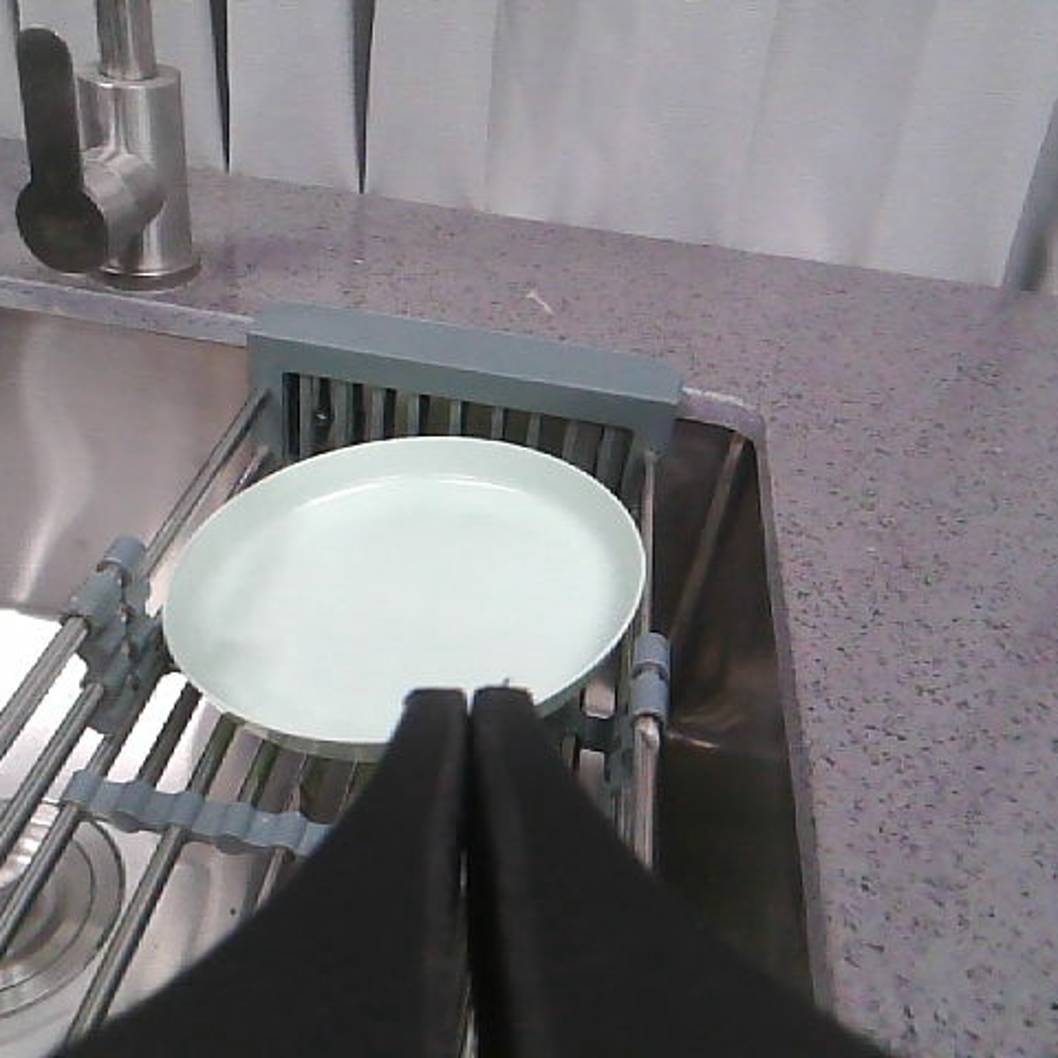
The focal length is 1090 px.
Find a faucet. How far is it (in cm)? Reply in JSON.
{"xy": [104, 203], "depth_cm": 45.4}
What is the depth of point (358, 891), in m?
0.076
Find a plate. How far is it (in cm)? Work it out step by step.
Pixel: (378, 571)
Edge pixels: (173, 653), (637, 529)
Size in pixels = √((637 - 173)² + (653 - 529)²) = 480 px
Actual size ≈ 18.0 cm
Depth = focal length × actual size / size in pixels = 1090 × 18.0 / 480 = 40.9 cm
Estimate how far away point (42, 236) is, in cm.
45.9
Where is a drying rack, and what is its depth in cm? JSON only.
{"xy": [344, 375], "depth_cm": 49.1}
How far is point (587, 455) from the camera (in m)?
0.492
